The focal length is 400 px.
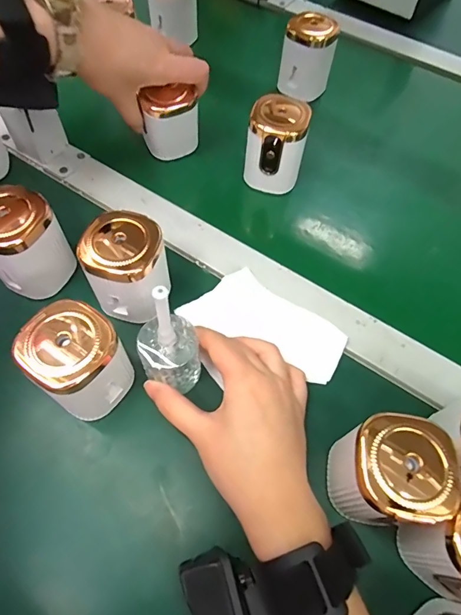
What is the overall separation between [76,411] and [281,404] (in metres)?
0.14

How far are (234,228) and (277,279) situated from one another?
0.15 metres

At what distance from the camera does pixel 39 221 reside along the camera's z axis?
0.28m

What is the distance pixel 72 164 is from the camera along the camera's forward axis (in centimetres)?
40.8

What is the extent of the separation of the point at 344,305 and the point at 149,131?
260 mm

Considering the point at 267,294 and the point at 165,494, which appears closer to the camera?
the point at 165,494

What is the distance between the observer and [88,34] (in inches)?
11.17

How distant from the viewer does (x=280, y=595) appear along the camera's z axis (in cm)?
19.8

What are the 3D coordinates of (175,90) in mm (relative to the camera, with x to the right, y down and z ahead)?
(-50, -201, 369)

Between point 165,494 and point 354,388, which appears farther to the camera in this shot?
point 354,388

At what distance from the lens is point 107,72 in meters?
0.32

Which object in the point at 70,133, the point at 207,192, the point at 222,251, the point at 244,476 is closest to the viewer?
the point at 244,476

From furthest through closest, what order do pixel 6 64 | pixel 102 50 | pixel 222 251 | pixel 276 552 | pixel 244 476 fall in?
pixel 222 251, pixel 102 50, pixel 6 64, pixel 244 476, pixel 276 552

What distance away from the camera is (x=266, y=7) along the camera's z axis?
24.25 inches

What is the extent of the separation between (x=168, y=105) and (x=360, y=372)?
293mm

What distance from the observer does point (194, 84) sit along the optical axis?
14.26 inches

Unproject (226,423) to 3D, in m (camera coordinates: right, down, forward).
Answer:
(-0.003, 0.070, 0.240)

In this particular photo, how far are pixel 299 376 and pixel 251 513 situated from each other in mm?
105

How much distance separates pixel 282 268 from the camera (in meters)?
0.36

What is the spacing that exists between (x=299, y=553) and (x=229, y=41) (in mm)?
753

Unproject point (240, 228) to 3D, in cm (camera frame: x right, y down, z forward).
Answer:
(1.2, -9.4, 47.3)

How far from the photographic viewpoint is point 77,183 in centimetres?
40.4
